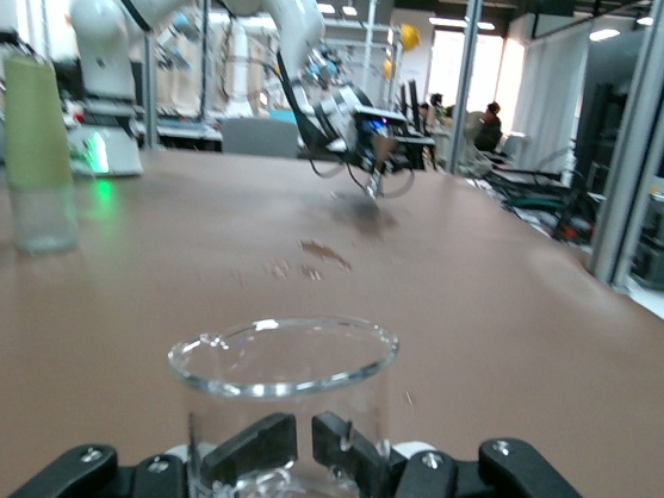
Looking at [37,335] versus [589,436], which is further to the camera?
[37,335]

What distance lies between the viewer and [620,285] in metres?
0.630

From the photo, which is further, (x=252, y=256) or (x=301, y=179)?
(x=301, y=179)

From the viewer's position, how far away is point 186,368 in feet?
0.360

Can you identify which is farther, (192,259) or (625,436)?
(192,259)

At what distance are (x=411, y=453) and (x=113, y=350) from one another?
0.340 meters

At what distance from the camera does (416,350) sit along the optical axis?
17.10 inches

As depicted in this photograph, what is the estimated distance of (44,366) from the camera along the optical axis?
0.363 meters

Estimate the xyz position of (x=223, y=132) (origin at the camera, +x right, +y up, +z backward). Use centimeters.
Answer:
(-62.5, 67.1, -266.4)

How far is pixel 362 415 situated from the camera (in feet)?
0.326

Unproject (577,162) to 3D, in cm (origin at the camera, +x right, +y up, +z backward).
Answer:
(60.8, 21.4, -112.9)

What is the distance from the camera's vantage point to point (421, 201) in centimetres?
115.3

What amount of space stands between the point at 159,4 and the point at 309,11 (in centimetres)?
34.9

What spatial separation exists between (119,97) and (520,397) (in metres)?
1.067

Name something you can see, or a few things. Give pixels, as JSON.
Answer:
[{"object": "glass cup", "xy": [281, 408]}]

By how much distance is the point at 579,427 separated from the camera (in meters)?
0.340

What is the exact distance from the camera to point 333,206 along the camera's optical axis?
1020mm
